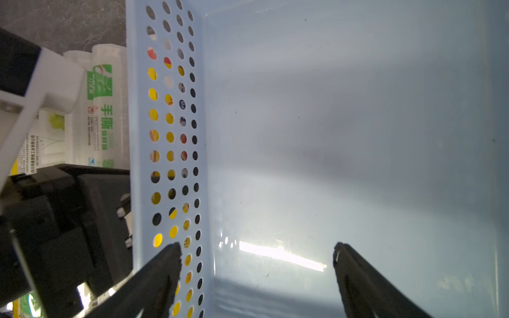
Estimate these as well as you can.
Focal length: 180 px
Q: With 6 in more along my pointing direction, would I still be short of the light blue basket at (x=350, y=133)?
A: no
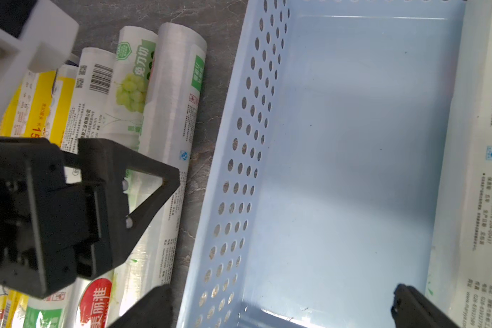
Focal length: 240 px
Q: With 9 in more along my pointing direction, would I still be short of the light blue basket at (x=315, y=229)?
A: no
